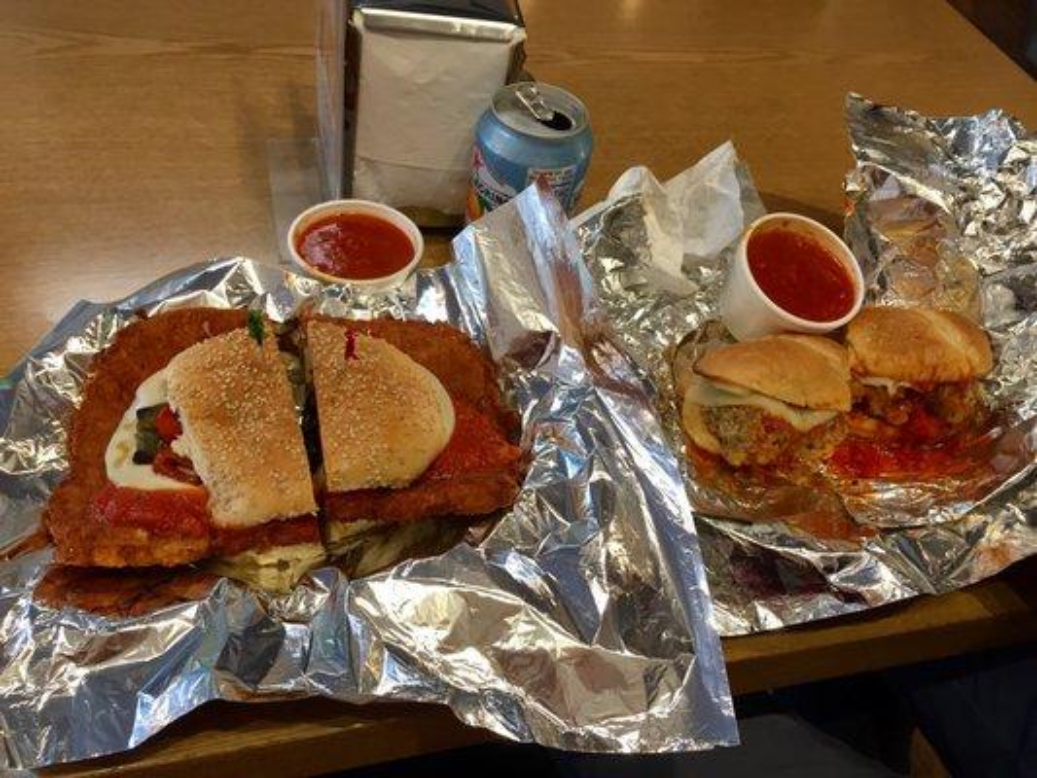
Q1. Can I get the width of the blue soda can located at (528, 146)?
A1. The estimated width of the blue soda can located at (528, 146) is 6.7 cm.

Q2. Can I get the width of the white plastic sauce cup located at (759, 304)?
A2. The estimated width of the white plastic sauce cup located at (759, 304) is 6.5 cm.

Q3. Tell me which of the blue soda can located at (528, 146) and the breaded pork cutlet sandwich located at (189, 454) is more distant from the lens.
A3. Seen from the camera, of the blue soda can located at (528, 146) and the breaded pork cutlet sandwich located at (189, 454) the further one is the blue soda can.

